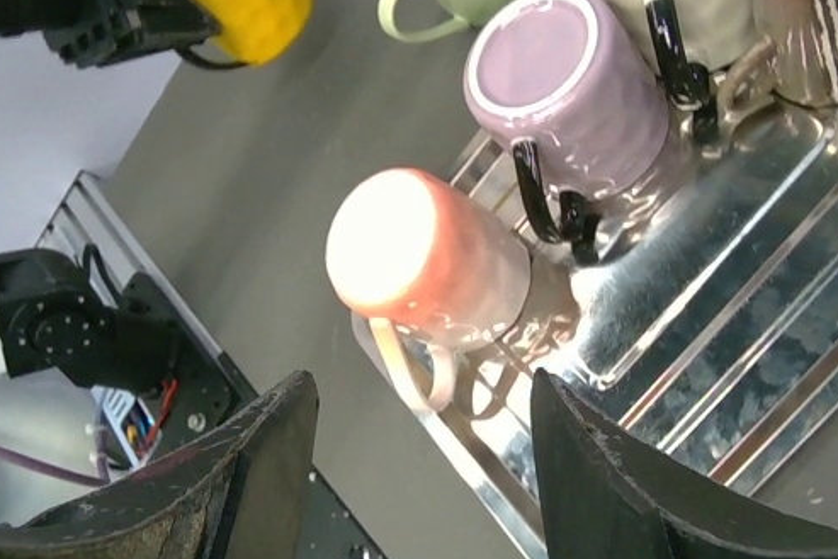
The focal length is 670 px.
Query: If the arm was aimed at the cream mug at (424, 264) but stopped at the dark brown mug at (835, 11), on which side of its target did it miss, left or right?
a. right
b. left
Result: a
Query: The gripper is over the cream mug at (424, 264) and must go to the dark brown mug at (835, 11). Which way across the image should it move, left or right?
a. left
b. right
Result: b
